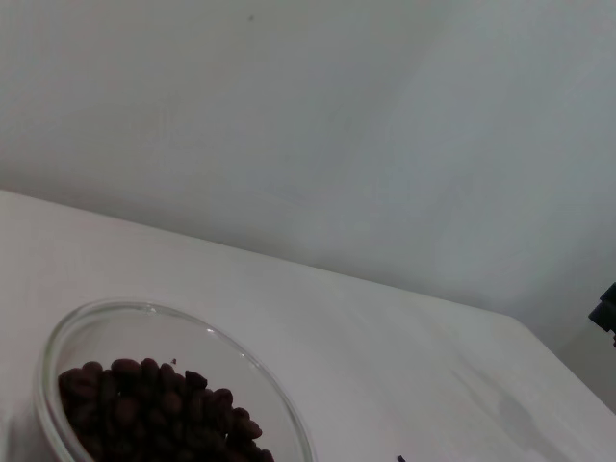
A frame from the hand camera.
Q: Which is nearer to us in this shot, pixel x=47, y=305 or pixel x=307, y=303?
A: pixel x=47, y=305
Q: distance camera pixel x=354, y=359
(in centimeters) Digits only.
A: 44.1
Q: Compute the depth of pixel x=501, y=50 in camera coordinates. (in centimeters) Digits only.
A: 49.5
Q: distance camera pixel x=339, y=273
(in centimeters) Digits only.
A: 58.5
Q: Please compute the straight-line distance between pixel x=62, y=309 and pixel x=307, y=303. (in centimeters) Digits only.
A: 21.7
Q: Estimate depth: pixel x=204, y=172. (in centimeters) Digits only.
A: 42.0
